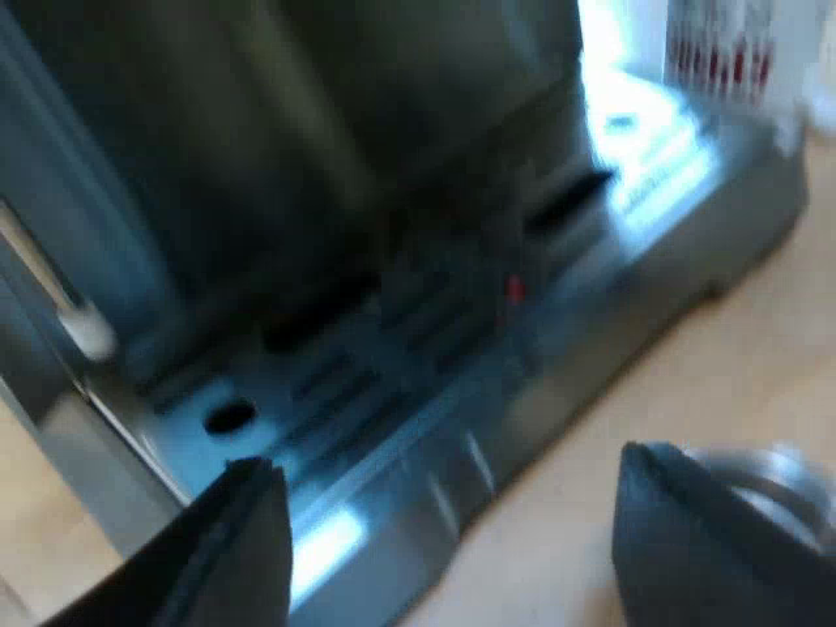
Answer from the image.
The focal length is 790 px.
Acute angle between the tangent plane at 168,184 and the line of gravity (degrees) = 3
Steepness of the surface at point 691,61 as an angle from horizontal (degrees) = 86
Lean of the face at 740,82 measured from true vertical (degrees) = 2
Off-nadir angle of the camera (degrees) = 46
